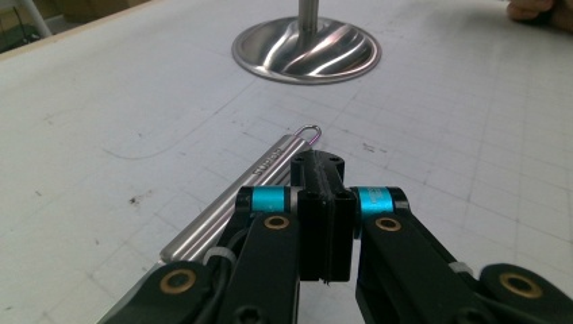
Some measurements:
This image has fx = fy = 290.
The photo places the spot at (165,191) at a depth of 169 millimeters.
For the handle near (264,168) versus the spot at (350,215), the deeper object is the handle near (264,168).
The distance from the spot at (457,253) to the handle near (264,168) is 106 millimeters.
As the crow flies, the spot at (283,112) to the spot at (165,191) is 102 millimeters.
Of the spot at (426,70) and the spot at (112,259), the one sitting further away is the spot at (426,70).
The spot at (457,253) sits 143 millimeters from the camera.
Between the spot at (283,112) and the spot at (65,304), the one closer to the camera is the spot at (65,304).
